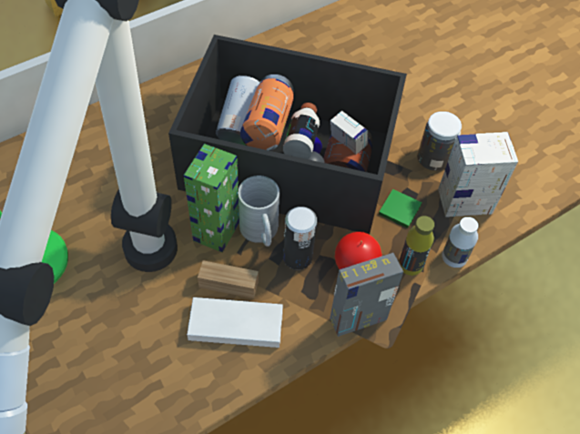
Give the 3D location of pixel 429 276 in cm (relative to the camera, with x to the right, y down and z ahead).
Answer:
(25.2, 10.7, 129.9)

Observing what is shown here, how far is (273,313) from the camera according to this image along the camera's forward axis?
4.003 ft

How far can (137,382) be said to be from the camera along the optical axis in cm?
117.0

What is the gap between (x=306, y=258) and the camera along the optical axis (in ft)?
4.146

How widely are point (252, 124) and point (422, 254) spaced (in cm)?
36.9

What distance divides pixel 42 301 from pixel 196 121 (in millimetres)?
605

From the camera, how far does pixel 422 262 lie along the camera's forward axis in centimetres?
126.3

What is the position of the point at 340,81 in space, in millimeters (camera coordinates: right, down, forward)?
(97, -264, 1387)

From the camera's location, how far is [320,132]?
4.831 feet

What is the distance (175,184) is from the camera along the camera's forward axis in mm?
1391

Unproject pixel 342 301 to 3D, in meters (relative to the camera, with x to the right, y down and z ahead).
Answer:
(0.083, 0.134, 1.132)

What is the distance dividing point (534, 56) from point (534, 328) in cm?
90.8

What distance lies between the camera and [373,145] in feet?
4.786

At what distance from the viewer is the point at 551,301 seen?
87.45 inches

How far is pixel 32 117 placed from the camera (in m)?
0.819

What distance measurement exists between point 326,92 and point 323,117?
0.251 ft

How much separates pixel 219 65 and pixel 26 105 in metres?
0.393
